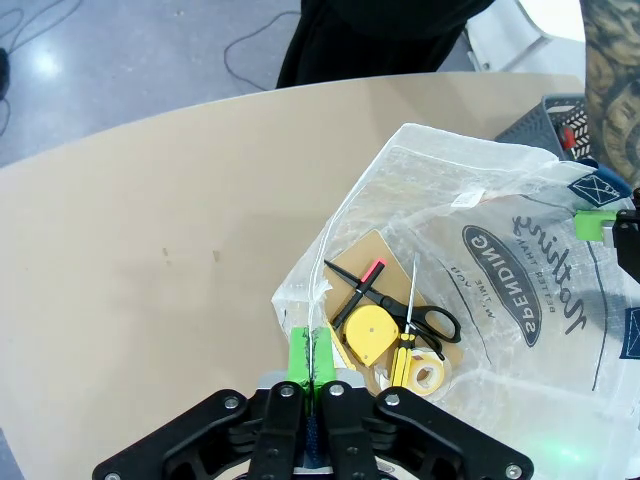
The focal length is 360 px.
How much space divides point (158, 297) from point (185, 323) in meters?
0.04

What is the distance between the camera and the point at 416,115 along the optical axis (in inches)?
19.25

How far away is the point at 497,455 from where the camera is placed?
0.07 metres

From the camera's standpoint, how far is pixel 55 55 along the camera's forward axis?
1249 mm

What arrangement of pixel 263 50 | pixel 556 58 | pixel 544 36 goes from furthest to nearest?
pixel 263 50 → pixel 556 58 → pixel 544 36

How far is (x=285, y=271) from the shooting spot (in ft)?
1.37

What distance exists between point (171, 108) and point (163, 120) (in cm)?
113.9

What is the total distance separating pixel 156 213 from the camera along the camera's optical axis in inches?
15.40

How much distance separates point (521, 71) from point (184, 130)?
4.736ft

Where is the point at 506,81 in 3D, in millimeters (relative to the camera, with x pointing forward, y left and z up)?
(551, -327, 325)

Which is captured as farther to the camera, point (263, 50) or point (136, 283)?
point (263, 50)

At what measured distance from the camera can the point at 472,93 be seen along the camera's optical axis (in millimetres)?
523

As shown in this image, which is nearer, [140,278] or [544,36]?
[140,278]

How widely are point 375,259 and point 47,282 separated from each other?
0.40 metres

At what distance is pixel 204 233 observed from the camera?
1.319 feet

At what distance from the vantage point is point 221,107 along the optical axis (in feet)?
1.40

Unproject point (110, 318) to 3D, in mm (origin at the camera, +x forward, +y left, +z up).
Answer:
(363, 252, -69)

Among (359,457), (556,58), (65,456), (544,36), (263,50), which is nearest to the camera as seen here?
(359,457)

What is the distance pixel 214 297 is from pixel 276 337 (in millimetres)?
85

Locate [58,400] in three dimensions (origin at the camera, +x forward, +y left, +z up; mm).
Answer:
(330, 329, -172)

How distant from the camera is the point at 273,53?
1.49 metres

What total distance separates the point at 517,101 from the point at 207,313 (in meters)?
0.61

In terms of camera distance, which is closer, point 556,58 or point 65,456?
point 65,456
